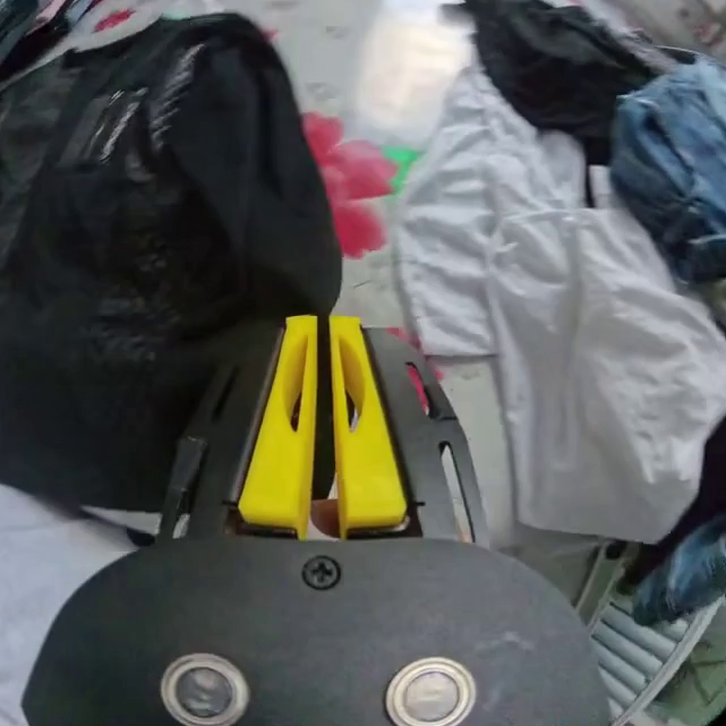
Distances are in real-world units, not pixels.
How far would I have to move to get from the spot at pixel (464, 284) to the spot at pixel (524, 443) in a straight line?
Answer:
23 cm
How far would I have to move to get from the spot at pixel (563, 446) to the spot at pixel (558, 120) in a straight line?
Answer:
51 cm
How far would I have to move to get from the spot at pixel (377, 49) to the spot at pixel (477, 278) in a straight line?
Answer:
45 cm
